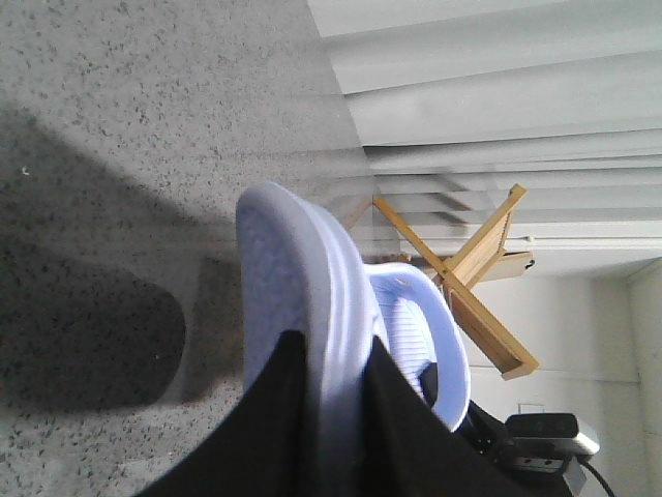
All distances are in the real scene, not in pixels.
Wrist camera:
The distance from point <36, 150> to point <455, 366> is 23 centimeters.
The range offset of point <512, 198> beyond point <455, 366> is 66 centimeters.
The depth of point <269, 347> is 14 centimeters.
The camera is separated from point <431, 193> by 114 centimeters.
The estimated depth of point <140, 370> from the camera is 25 centimeters.
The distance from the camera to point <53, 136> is 20 centimeters.
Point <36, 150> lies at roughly 19 centimeters from the camera.
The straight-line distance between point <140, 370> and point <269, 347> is 13 centimeters.
